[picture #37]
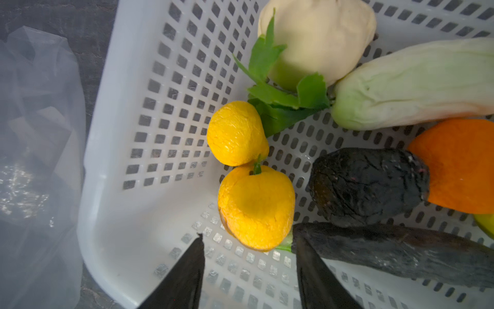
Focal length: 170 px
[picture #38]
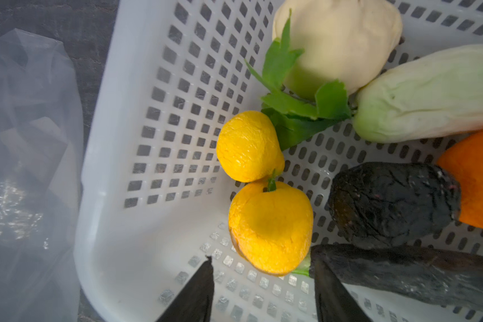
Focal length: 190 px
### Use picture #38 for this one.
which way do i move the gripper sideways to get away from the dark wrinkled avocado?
left

